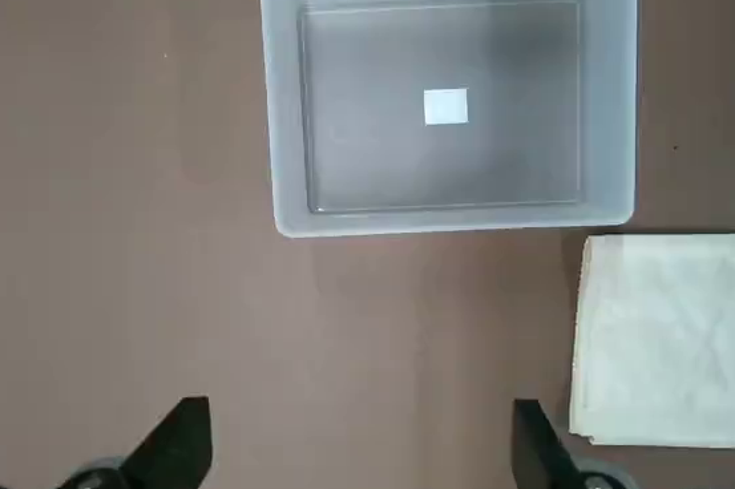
The off-center distance of the box at 285,100 from the gripper centerline is 10.0 cm left.
Along the tool axis, the box at 285,100 sits beyond the tool tip by 35.5 cm.
In the wrist camera image, pointing straight at the box at 285,100 requires the gripper to move up.
